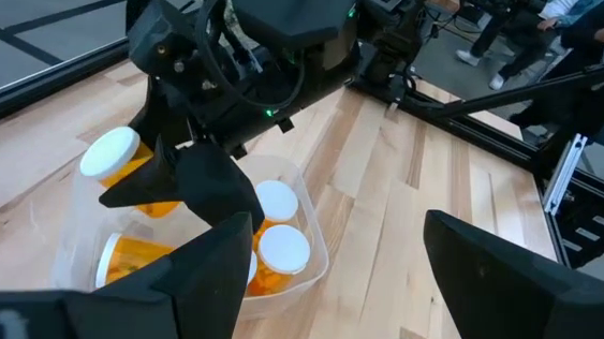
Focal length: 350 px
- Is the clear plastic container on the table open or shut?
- Open, with no lid on
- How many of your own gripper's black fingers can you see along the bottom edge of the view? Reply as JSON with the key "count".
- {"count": 2}
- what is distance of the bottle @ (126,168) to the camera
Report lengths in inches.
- 9.7 inches
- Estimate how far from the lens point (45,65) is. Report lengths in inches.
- 67.0 inches
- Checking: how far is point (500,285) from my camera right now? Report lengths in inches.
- 2.7 inches
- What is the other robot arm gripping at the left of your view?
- It is gripping an orange pill bottle with a white cap.
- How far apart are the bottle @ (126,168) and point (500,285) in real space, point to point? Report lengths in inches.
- 9.6 inches
